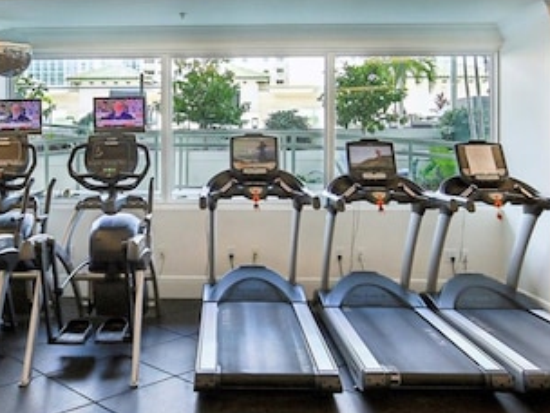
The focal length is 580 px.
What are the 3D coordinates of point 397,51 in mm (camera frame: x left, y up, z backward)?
(-1279, 1663, -6314)

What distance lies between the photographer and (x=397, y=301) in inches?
205

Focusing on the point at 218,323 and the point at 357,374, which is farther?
the point at 218,323

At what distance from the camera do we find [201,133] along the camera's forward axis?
624cm

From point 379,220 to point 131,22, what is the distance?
3249 millimetres

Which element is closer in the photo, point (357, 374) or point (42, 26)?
point (357, 374)

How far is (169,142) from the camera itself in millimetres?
6194

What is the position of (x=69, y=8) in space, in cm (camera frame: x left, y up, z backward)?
(184, 177, -492)

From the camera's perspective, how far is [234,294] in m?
5.20

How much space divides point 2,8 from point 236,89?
2477 mm

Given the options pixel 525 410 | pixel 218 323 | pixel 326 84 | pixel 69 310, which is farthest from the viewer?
pixel 326 84

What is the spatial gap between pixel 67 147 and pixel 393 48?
11.9 ft

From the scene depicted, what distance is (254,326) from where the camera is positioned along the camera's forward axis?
14.7ft

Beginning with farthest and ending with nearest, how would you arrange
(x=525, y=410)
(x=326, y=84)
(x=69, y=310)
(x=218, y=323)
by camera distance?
(x=326, y=84)
(x=69, y=310)
(x=218, y=323)
(x=525, y=410)

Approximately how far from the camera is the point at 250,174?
506 cm

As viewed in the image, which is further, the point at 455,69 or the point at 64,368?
the point at 455,69

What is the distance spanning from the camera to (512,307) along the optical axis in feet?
16.9

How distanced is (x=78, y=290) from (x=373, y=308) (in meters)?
2.57

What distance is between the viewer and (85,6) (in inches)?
192

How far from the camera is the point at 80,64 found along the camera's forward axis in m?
6.12

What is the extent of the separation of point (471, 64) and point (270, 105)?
87.2 inches

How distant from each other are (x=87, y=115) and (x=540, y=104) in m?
4.48

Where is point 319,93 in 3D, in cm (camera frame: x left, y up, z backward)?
(-46, 124, -636)
